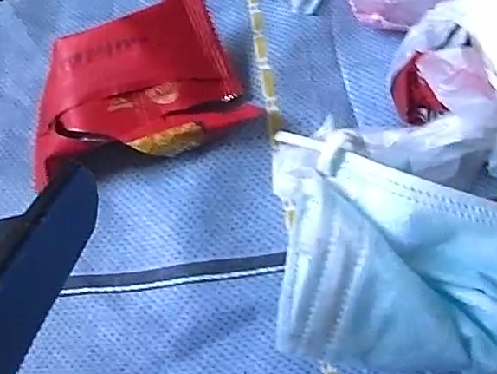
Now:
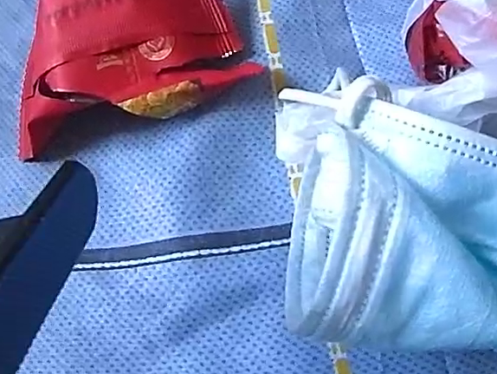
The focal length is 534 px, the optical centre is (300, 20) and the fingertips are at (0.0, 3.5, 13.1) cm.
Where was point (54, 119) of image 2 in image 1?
[68, 156]
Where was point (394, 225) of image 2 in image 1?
[360, 265]
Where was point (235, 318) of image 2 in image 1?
[235, 336]
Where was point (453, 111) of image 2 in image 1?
[432, 151]
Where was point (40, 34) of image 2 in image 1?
[54, 77]
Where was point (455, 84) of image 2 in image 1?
[434, 127]
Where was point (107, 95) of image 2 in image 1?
[118, 134]
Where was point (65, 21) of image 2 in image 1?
[78, 66]
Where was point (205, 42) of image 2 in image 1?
[208, 87]
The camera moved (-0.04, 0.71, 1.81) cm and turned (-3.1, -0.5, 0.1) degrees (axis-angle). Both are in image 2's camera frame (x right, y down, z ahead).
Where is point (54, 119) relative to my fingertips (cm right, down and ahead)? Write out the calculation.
In image 1: (68, 156)
Lens distortion: noticeable, but triangulation still works here
Without the rotation = (68, 156) rotated by (3.1, 0.5, -0.1) degrees = (77, 126)
Parallax in x = 77 - 54 = 23 px
Pixels from centre = 77 - 300 = -223 px
Depth = (focal length * move right - pixels from centre * move ahead) / parallax = (534 * (-0.04) - (-223) * 1.81) / 23 = (-21.36 - (-403.63)) / 23 = 382.27 / 23 = 16.6 cm
Right of the camera: about -8.4 cm
Down from the camera: about 3.4 cm
Offset = (right, down, depth) - fingertips = (-8.4, 3.4, 16.6) - (0.0, 3.5, 13.1) = (-8.4, -0.1, 3.5) cm
Between the fingers? no
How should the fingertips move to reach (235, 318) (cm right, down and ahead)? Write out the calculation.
In image 1: (235, 336)
Lens distortion: too large to triangulate
Depth: about 14.4 cm
Right of the camera: about -2.0 cm
Down from the camera: about 9.1 cm
Offset = (right, down, depth) - fingertips = (-2.0, 9.1, 14.4) - (0.0, 3.5, 13.1) = (-2.0, 5.6, 1.3) cm
Between the fingers? no
